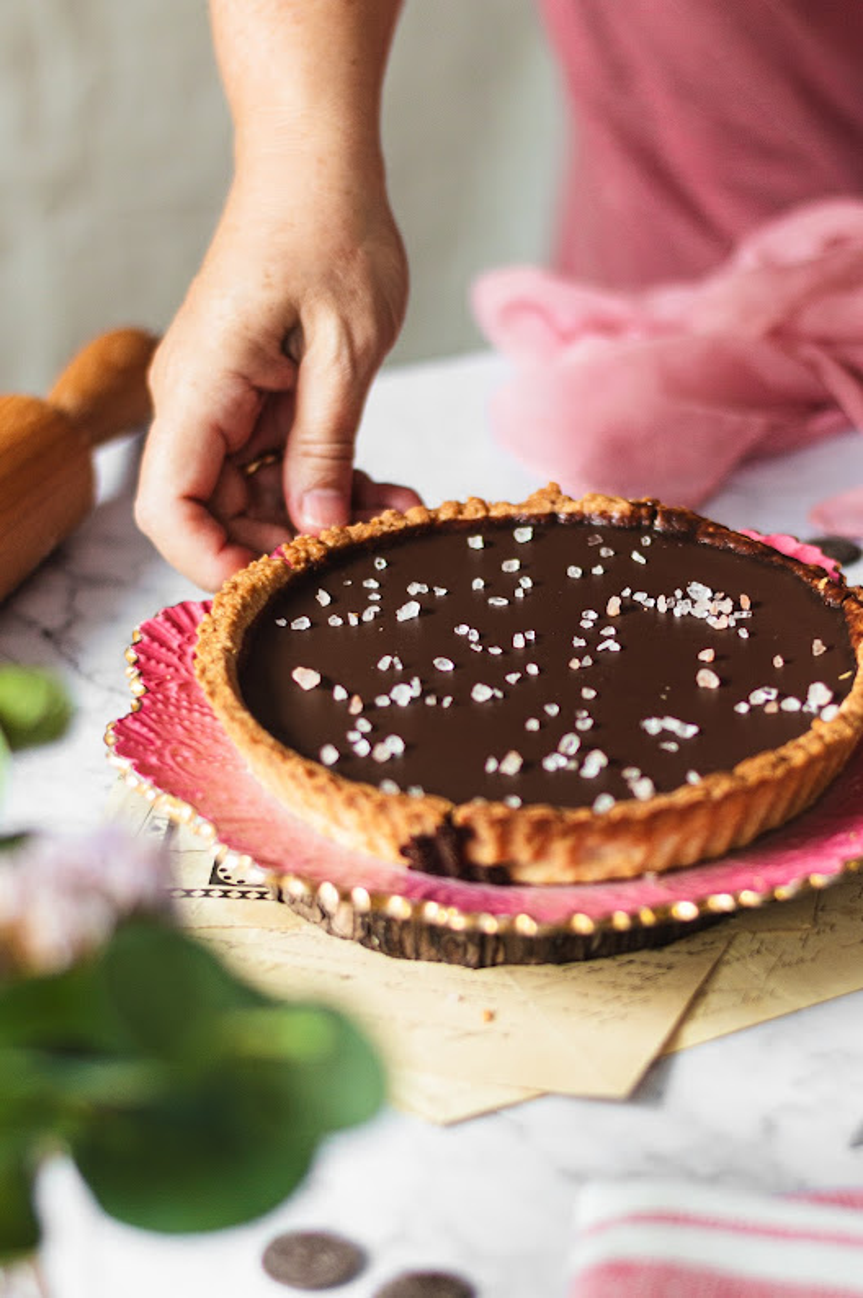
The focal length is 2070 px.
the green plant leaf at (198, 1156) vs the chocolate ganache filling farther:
The chocolate ganache filling
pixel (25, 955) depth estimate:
48.1 cm
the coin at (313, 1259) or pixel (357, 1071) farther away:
The coin at (313, 1259)
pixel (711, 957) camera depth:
71.5 cm
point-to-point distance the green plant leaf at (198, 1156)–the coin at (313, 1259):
16.7 cm
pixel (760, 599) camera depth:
78.6 cm
